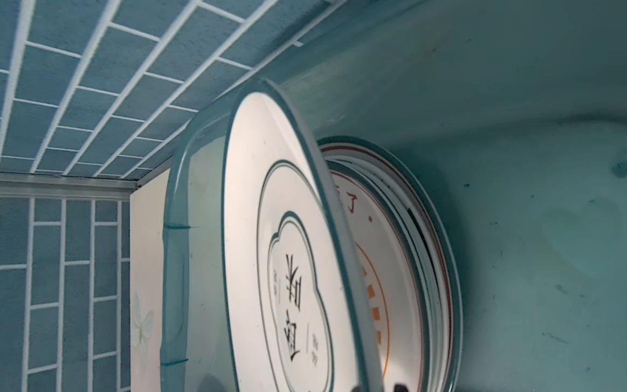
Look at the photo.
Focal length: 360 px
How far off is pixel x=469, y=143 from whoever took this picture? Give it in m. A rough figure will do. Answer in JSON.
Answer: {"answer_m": 0.20}
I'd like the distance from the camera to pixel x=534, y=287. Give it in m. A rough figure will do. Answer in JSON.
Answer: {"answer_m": 0.17}
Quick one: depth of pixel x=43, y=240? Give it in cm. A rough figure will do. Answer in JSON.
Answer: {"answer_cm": 69}
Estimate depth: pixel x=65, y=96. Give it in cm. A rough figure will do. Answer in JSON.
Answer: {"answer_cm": 42}
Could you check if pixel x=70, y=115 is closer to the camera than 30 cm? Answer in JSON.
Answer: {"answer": false}
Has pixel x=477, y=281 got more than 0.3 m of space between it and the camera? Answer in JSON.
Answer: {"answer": false}
